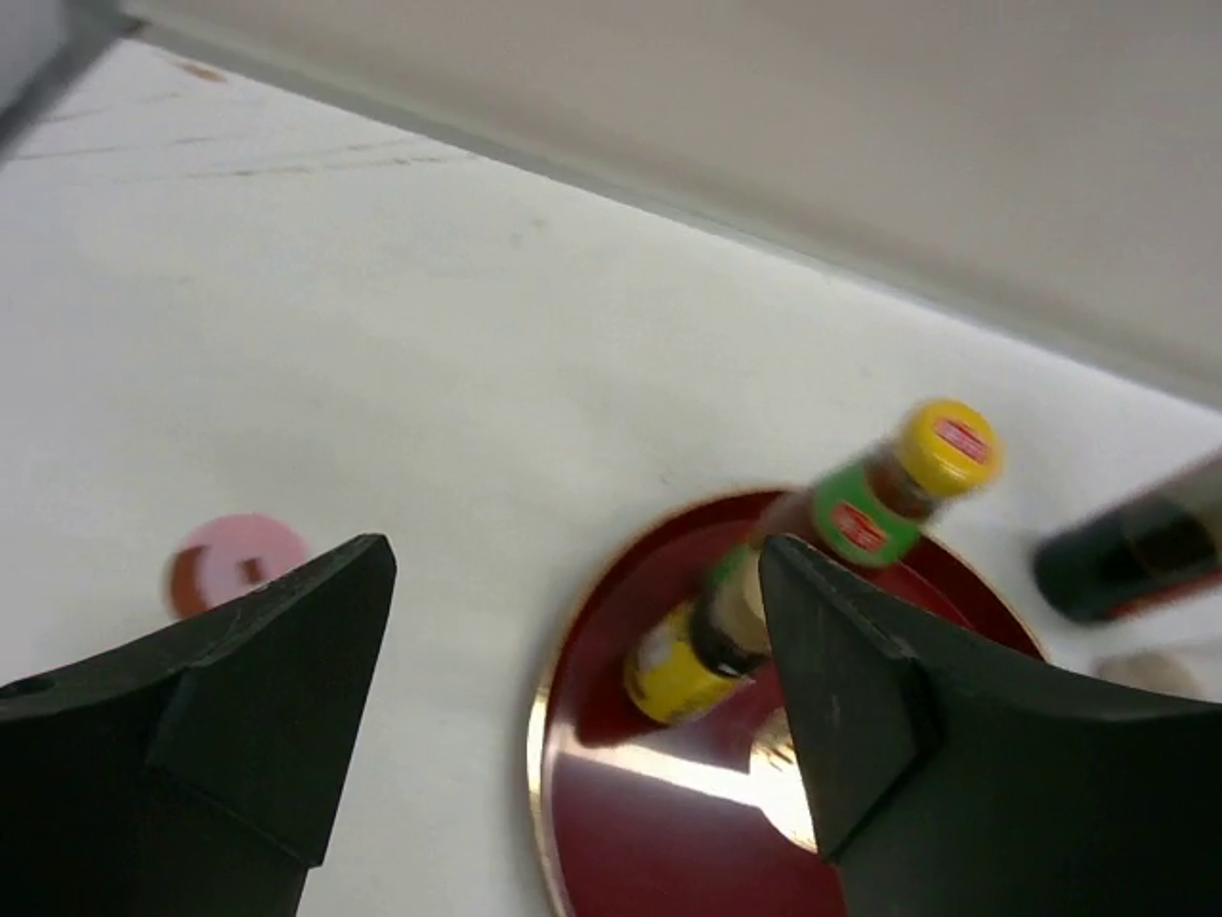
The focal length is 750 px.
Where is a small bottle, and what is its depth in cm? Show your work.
Location: (1148, 553)
Edge pixels: (1120, 503), (1168, 599)
Apparent size = √((1168 - 1120)² + (599 - 503)²) = 107 px
Physical size ≈ 5.6 cm
Depth = focal length × physical size / apparent size = 750 × 5.6 / 107 = 39.3 cm
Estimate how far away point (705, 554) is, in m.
0.42
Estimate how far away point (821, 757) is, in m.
0.11
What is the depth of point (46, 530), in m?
0.34
